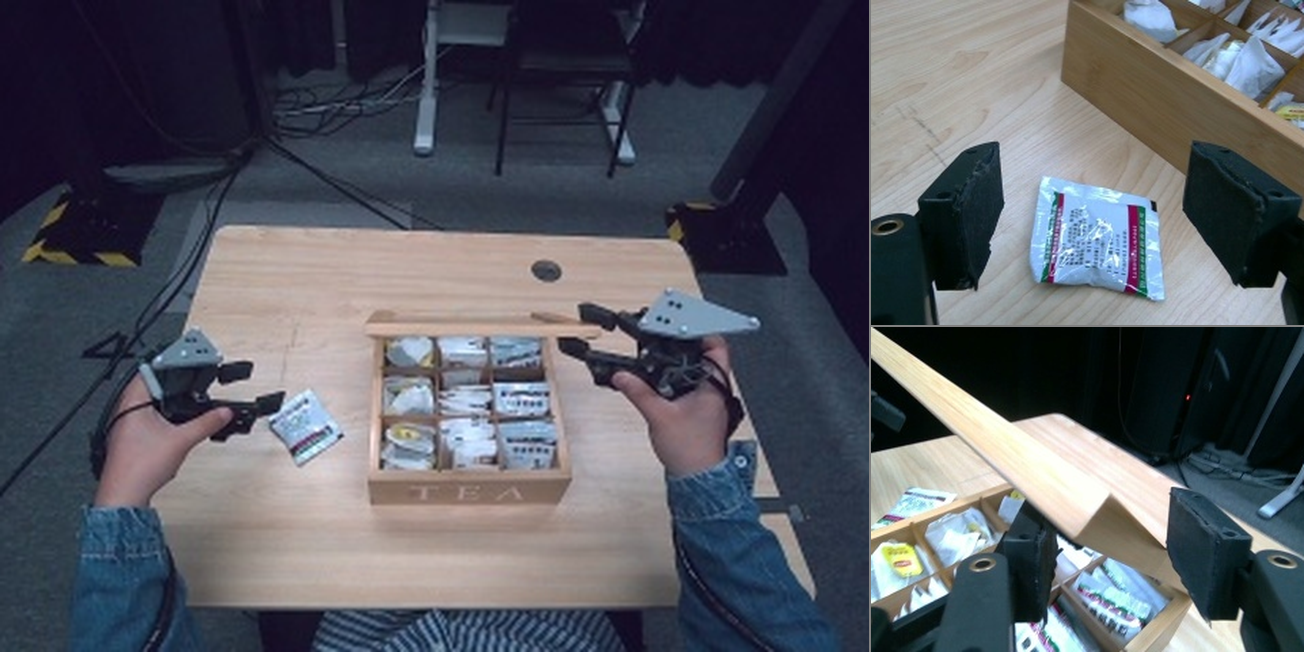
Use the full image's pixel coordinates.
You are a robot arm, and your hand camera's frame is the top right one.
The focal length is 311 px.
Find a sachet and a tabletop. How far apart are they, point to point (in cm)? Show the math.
Sachet: at (1099, 238), depth ≈ 19.0 cm
Tabletop: at (879, 86), depth ≈ 25.6 cm
Offset across the image ≈ 20.9 cm
Depth offset = 25.6 − 19.0 = 6.6 cm
Straight-line distance = √(offset across the image² + depth offset²) = √(20.9² + 6.6²) = 21.9 cm
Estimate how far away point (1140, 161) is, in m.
0.24
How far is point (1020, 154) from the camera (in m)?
0.23
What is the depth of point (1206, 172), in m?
0.09
